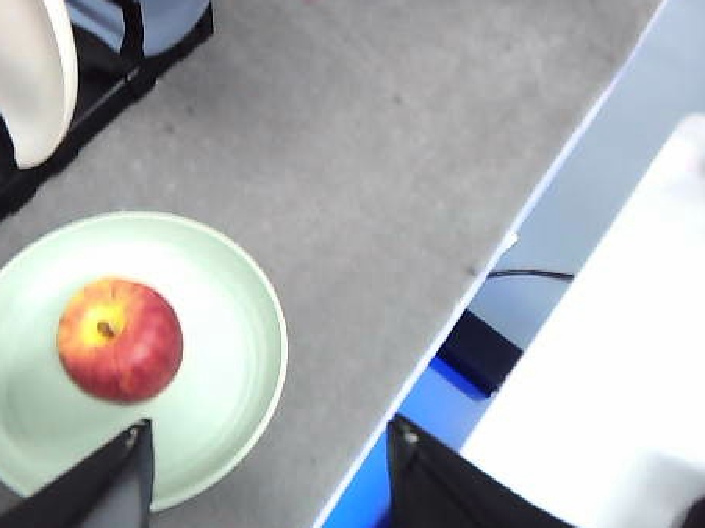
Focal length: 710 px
The along-axis distance from the fingertips to the apple at <119, 328> works out to 0.256 m.
To reach the plate at <32, 425>, the hand has to go left.
The off-center distance of the apple at <119, 328> from the gripper centerline is 0.085 m to the left.
Ignoring sideways offset, the plate at <32, 425> is ahead of the fingertips along the gripper's axis by 0.275 m.
